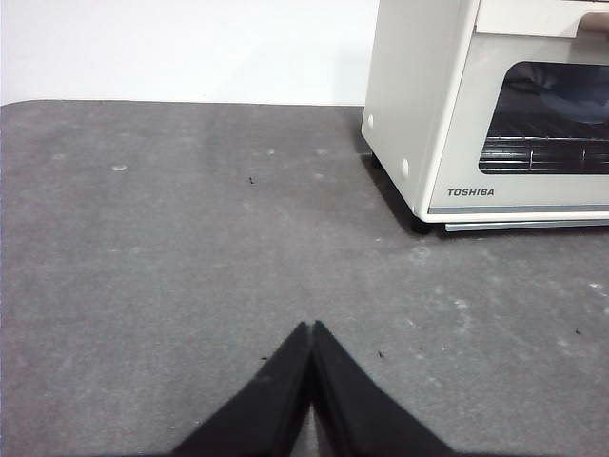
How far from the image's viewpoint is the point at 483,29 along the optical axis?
0.947ft

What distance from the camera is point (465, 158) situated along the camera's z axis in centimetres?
34.4

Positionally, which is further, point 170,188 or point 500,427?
point 170,188

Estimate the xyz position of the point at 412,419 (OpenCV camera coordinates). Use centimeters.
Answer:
(1.6, 3.1, 7.1)

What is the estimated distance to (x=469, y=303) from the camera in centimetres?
32.7

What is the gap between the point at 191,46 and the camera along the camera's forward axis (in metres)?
0.65

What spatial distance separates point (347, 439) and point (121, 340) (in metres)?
0.24

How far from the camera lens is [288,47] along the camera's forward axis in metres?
0.67

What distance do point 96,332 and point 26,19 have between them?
21.43 inches

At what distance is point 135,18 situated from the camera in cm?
61.9

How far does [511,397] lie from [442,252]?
146 millimetres

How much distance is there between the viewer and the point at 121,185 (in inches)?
17.54

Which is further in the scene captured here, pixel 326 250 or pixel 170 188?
pixel 170 188

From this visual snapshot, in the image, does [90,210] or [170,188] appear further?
[170,188]

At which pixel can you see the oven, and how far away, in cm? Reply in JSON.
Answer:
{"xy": [476, 106], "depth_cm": 32.0}

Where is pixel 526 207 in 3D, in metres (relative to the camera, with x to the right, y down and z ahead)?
(0.188, -0.019, 0.381)

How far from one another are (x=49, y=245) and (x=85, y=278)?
0.197ft

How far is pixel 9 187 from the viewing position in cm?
42.6
